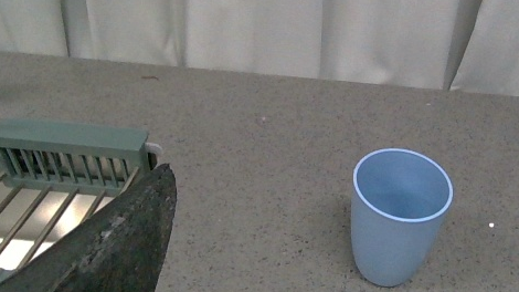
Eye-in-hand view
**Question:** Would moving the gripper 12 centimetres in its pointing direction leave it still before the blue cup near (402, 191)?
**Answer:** yes

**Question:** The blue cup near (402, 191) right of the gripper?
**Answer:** yes

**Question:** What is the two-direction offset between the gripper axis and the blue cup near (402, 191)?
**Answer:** 7.0 centimetres right, 19.9 centimetres down

